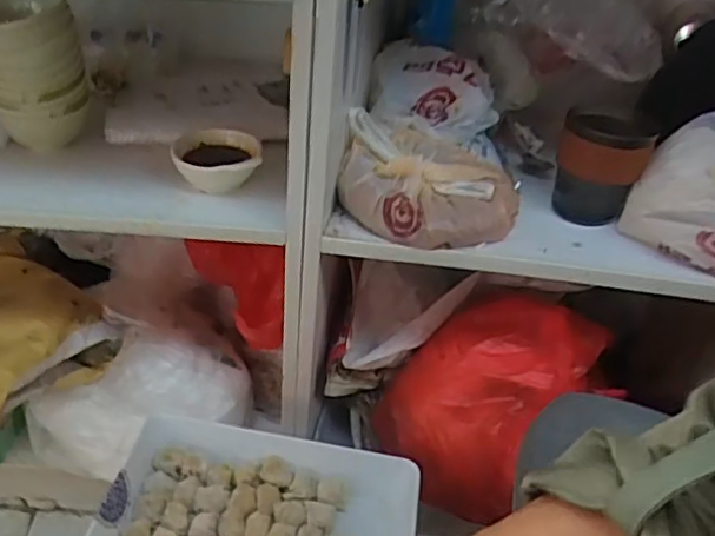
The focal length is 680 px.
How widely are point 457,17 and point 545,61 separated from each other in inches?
4.41

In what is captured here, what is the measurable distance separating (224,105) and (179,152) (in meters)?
0.131

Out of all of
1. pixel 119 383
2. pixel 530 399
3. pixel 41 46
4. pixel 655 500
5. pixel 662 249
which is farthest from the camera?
pixel 119 383

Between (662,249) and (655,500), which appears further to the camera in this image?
(662,249)

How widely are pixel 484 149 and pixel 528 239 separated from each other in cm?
11.8

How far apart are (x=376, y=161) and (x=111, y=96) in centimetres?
43.3

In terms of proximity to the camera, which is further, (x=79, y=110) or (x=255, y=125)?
(x=255, y=125)

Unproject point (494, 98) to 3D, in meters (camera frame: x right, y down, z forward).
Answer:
(0.145, -0.183, 0.757)

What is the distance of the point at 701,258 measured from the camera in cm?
67.7

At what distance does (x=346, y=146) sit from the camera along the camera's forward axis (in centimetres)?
70.3

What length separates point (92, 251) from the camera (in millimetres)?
937

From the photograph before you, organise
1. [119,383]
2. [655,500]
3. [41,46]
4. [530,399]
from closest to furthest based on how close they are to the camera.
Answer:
[655,500]
[41,46]
[530,399]
[119,383]

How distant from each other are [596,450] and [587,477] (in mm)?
22

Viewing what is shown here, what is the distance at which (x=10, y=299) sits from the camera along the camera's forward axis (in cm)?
93.7

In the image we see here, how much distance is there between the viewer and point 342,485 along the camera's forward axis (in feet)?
2.452

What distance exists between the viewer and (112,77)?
89.9cm

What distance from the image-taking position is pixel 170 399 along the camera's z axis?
0.908 metres

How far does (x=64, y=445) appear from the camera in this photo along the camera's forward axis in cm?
89.8

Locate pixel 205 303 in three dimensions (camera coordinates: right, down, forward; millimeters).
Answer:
(-262, 61, 1137)

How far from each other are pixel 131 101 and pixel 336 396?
0.487 meters

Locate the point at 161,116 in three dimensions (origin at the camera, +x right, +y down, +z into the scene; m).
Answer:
(-0.253, -0.196, 0.851)

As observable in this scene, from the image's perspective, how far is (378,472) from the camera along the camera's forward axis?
74.7 cm
